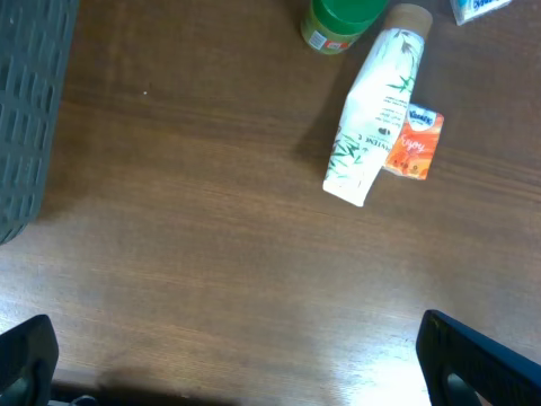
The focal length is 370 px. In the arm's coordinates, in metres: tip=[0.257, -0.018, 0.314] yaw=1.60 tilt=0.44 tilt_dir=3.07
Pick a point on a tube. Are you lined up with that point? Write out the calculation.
Tube: pixel (378, 99)
Where the gripper would land: (226, 228)
Offset right in the picture ≈ 0.160 m
Offset up in the picture ≈ 0.141 m
Picture right, in the arm's axes = (cos(yaw), sin(yaw)) = (cos(1.60), sin(1.60)) = (-0.029, 1.000)
Picture up, in the arm's axes = (-sin(yaw), cos(yaw)) = (-1.000, -0.029)
Move = offset right × picture right + offset up × picture up = 0.160 × (-0.029, 1.000) + 0.141 × (-1.000, -0.029) = (-0.146, 0.156) m
Target = tip + move = (0.257, -0.018) + (-0.146, 0.156) = (0.111, 0.138) m
Distance to move = √((-0.146)² + 0.156²) = 0.214 m
Lined up (within 0.02 m)? 0.214 ≥ 0.02, so no
